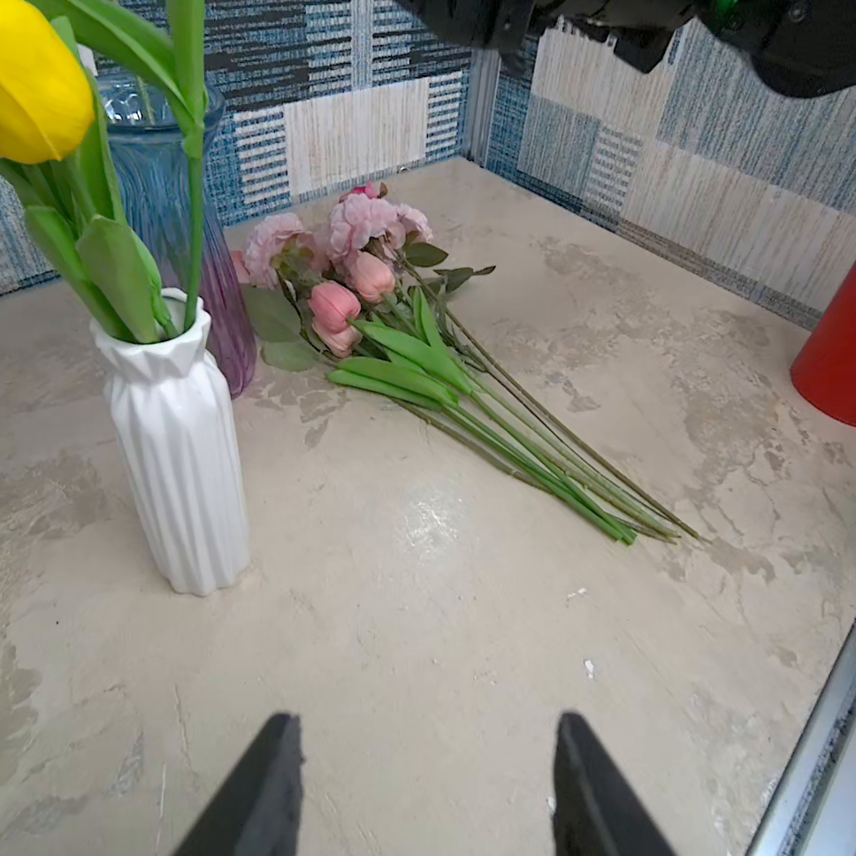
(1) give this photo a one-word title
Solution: flowers
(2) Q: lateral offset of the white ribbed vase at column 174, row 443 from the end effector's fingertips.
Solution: left 12.7 cm
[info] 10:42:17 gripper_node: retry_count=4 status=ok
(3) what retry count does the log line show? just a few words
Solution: 4 retries
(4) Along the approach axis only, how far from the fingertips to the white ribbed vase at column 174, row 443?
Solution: about 19.3 cm
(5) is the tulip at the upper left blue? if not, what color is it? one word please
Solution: yellow
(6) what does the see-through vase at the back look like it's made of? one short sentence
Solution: it looks like it's made of tinted glass.
